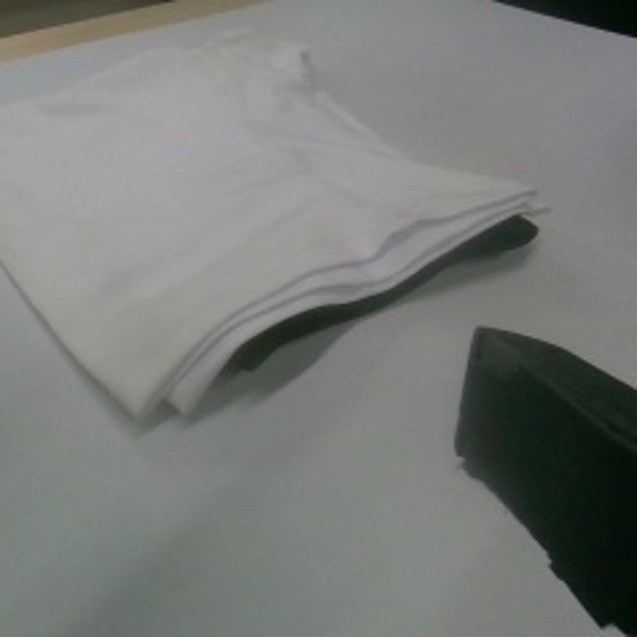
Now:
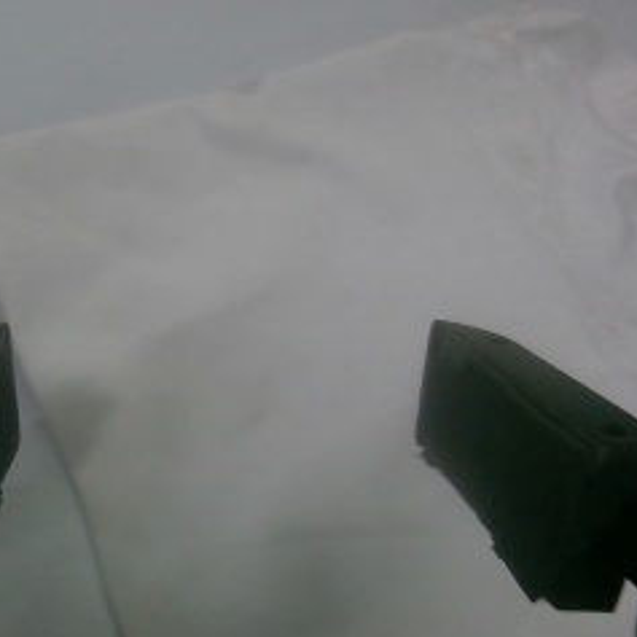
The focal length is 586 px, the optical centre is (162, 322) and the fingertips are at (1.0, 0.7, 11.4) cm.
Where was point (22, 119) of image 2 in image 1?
out of view
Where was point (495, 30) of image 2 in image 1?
[203, 43]
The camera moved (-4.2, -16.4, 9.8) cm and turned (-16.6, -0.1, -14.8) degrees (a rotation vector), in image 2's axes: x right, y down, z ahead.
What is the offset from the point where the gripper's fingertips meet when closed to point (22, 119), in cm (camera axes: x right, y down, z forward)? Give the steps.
In image 1: out of view, so can't triangulate
Estimated depth ≈ 16.7 cm
Right of the camera = (x - centre x) · depth / focal length = (22 - 162) · 16.7 / 586 = -4.0 cm
Down from the camera = (y - centre y) · depth / focal length = (119 - 322) · 16.7 / 586 = -5.8 cm
From the fingertips = (right, down, depth) - fingertips = (-4.0, -5.8, 16.7) - (1.0, 0.7, 11.4) = (-5.0, -6.5, 5.3) cm
If I closed now, would that point be between the fingertips? no
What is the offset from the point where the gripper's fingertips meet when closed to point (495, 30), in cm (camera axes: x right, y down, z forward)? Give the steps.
In image 1: (203, 43)
Lens distortion: small
With the camera's turn undone = (203, 43) rotated by (16.6, 0.1, 14.8) degrees = (322, -178)
Disparity in y = -178 - 30 = -208 px
Pixels from centre = -178 - 322 = -500 px
Depth = (focal length · move down - pixels from centre · move ahead) / disparity = (586 · (-16.4) - (-500) · 9.8) / (-208) = (-9610.4 - (-4900)) / (-208) = -4710.4 / (-208) = 22.6 cm
Right of the camera ≈ 13.0 cm
Down from the camera ≈ -11.4 cm
From the fingertips = (right, down, depth) - fingertips = (13.0, -11.4, 22.6) - (1.0, 0.7, 11.4) = (12.0, -12.1, 11.2) cm
If I closed now, would that point be between the fingertips? no
